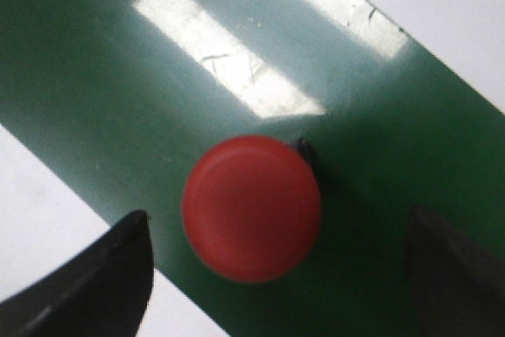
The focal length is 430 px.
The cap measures 0.04 metres across.
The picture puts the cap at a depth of 0.11 metres.
